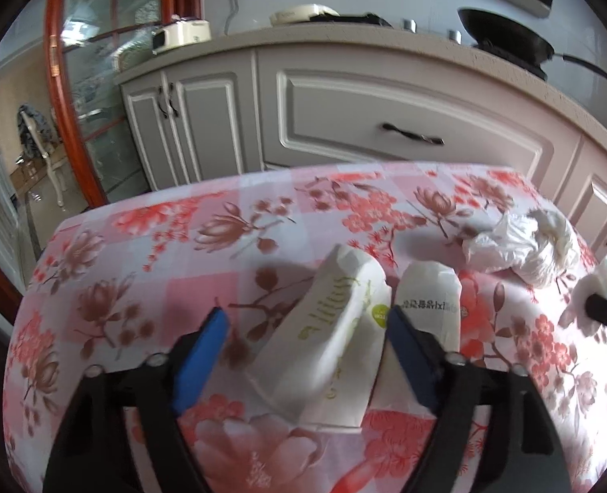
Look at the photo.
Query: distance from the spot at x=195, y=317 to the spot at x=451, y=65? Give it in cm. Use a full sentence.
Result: The distance from the spot at x=195, y=317 to the spot at x=451, y=65 is 51.6 cm.
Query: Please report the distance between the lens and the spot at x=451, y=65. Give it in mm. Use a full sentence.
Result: Seen from the camera, the spot at x=451, y=65 lies at a depth of 287 mm.
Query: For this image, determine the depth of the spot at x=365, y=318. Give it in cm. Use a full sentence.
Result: From the viewpoint of this photo, the spot at x=365, y=318 is 12.9 cm away.
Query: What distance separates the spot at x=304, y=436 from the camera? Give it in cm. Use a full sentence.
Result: From the lens, the spot at x=304, y=436 is about 9.9 cm away.
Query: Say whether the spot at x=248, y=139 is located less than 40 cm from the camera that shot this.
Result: No
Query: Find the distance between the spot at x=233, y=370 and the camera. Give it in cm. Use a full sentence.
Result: The spot at x=233, y=370 lies at roughly 12.6 cm from the camera.
